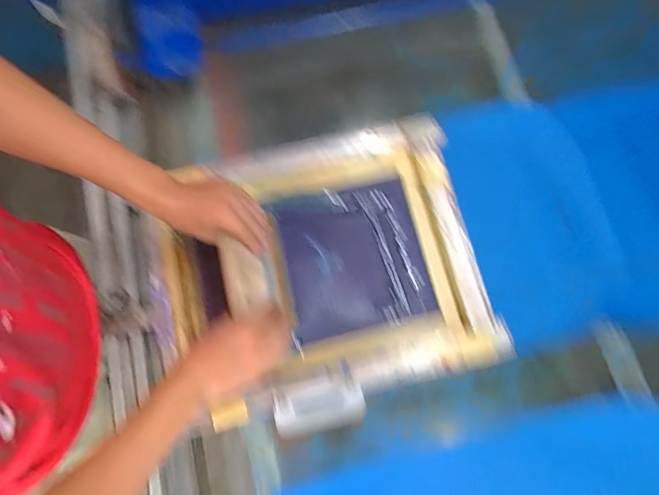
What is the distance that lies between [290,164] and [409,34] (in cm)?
31.6

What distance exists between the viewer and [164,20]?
0.607 meters

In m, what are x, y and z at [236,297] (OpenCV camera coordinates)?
(-0.115, 0.063, 0.477)

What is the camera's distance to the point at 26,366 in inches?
12.12

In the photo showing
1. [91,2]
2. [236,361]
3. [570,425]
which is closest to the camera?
[236,361]

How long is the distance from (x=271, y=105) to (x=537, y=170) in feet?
1.676

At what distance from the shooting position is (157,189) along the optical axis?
45.3cm

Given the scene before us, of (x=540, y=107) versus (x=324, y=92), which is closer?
(x=540, y=107)

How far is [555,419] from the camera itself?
1.841 feet

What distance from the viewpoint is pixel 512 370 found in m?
0.596

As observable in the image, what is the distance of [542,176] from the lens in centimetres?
71.4

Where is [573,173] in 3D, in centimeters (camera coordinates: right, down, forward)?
(43.5, -13.2, 68.6)

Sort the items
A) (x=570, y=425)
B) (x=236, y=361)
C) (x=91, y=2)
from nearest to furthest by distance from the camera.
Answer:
(x=236, y=361)
(x=570, y=425)
(x=91, y=2)

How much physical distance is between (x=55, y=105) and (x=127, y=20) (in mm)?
297

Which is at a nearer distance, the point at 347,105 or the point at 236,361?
the point at 236,361

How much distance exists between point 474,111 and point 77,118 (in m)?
0.604

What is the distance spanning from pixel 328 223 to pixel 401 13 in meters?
0.414

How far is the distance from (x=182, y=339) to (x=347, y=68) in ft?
1.750

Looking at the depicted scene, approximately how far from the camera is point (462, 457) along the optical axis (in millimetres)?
577

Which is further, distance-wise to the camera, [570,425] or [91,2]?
[91,2]

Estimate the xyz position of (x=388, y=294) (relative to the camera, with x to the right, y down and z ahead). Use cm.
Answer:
(9.0, 7.1, 58.5)

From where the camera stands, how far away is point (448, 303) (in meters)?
0.573

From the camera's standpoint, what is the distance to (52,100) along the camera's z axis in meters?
0.395
